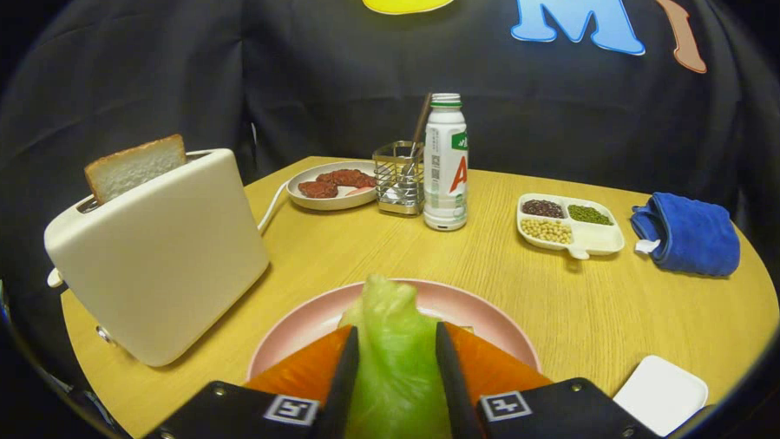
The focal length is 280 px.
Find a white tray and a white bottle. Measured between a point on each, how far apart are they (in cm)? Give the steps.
White tray: at (596, 238), depth ≈ 31.3 cm
White bottle: at (446, 129), depth ≈ 32.6 cm
Offset across the image ≈ 25.8 cm
Depth offset = 32.6 - 31.3 = 1.3 cm
Distance = sqrt(offset across the image^2 + depth offset^2) = sqrt(25.8^2 + 1.3^2) = 25.8 cm
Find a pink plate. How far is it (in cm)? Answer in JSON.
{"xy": [446, 303], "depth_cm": 23.9}
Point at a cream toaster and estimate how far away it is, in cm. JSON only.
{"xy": [157, 253], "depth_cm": 17.1}
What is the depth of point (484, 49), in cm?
54.1
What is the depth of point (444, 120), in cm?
32.5
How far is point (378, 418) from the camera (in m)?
0.092
